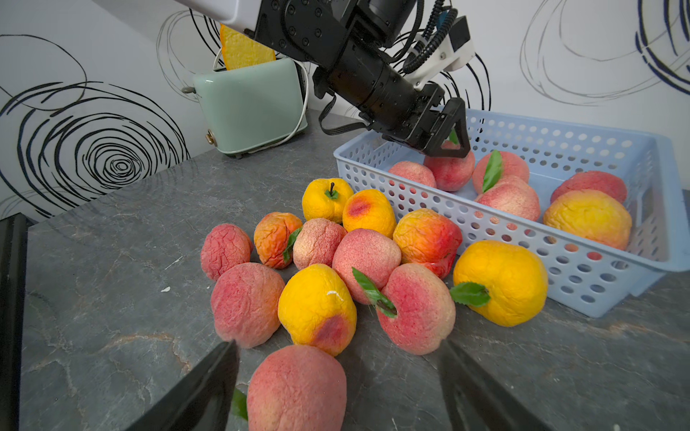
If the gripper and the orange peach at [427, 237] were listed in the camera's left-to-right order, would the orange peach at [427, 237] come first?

no

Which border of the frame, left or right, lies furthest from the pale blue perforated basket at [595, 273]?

left

